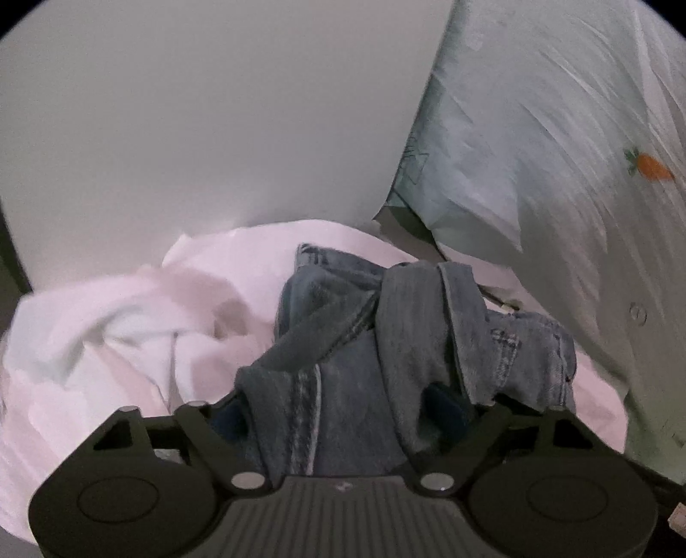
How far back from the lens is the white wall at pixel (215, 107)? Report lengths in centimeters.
16.9 centimeters

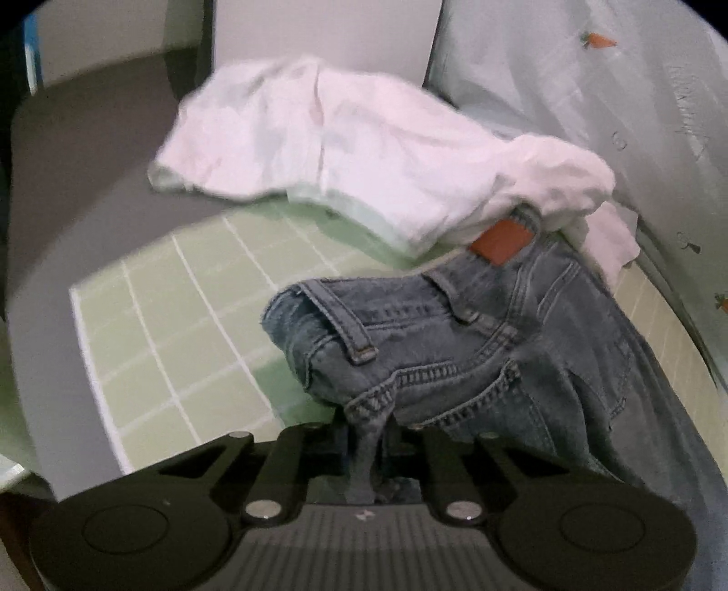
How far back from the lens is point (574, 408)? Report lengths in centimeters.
19.9 centimeters

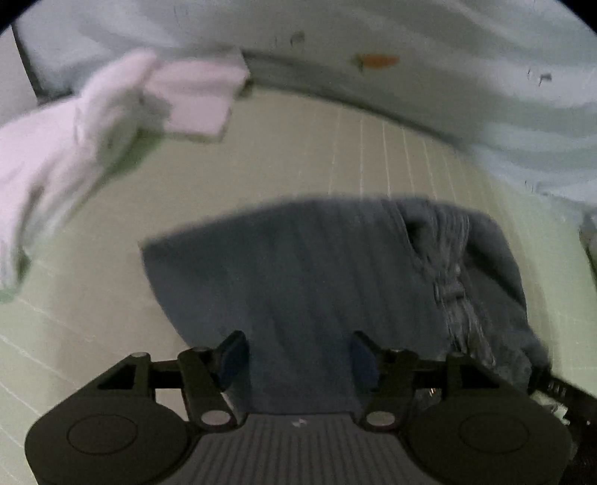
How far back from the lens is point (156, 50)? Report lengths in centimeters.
35.1 centimeters

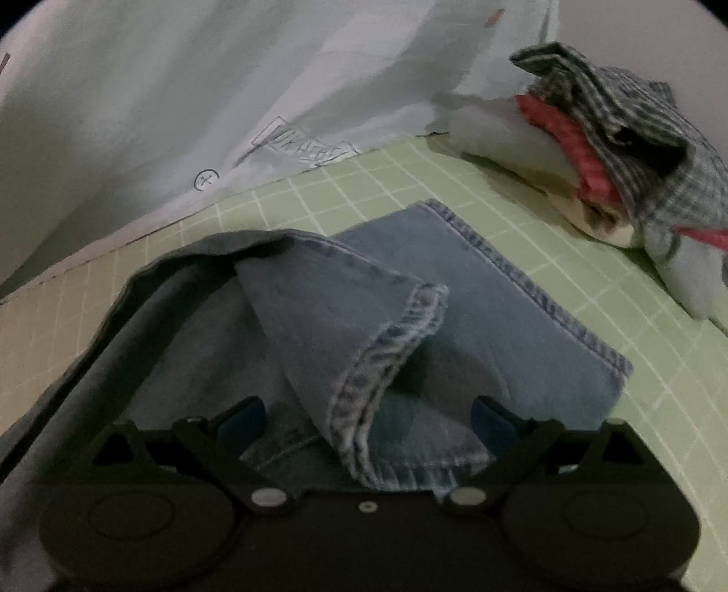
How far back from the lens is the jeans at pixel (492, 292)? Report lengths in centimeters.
21.9 centimeters

